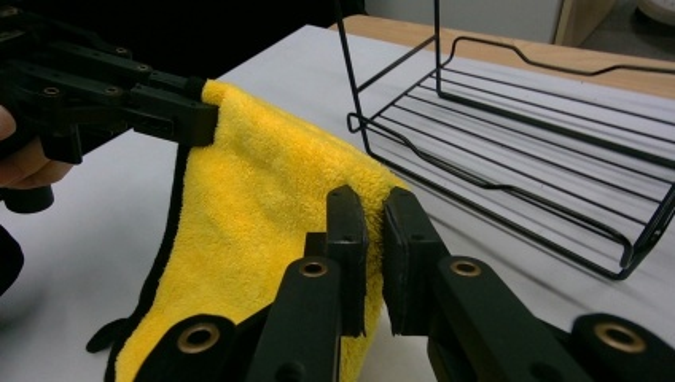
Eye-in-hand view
**Say which is nearer to the lens: the point at (23, 136) or the point at (639, 53).**
point at (23, 136)

**Any idea how far the point at (411, 142) is from the point at (556, 24) in inches? Roughly is fine. Leave out the unit.**
51

**Let me check the distance from the point at (600, 247) to the point at (616, 147). Give it in inches. Roughly is fine. Leave out the unit.**
4

**Is the separation between the point at (600, 247) and the camera under 20 in?**
Yes

**Which object lies further away from the lens, the point at (616, 147) or the point at (556, 24)?**
point at (556, 24)

**depth of the point at (411, 142)
Give it in inches. Roughly is fine. Leave out the unit.**
12

**I'd like the distance from the camera to the point at (478, 140). Give it in inches. Roughly is fine. Leave out the unit.**
12

